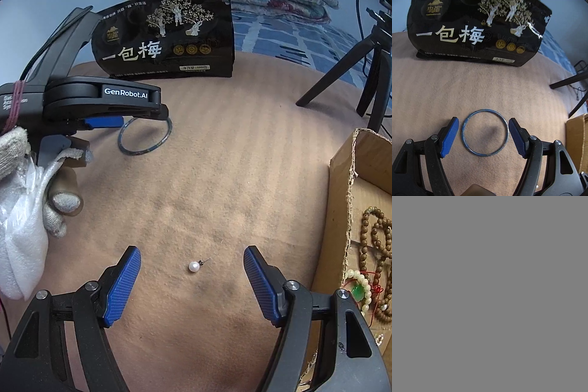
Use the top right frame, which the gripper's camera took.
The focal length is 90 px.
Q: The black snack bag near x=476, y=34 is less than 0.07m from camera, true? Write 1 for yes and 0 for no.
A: 0
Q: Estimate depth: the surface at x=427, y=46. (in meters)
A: 0.111m.
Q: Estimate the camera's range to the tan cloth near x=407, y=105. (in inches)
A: 4.0in.
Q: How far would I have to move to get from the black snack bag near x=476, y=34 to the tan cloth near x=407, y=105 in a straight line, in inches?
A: 6.1in.
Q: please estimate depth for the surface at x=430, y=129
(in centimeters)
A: 10.4cm.
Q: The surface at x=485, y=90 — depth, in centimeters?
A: 15.2cm.
